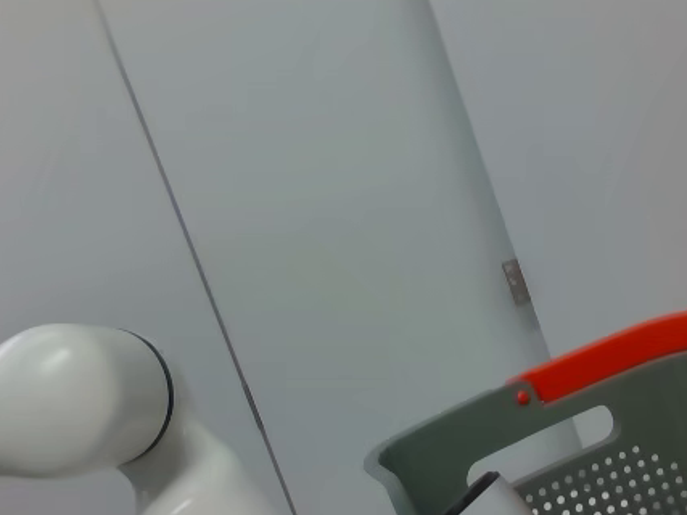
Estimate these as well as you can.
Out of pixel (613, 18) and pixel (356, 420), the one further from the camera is pixel (356, 420).
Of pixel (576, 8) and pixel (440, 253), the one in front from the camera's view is pixel (576, 8).
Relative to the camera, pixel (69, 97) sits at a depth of 77.0 cm.
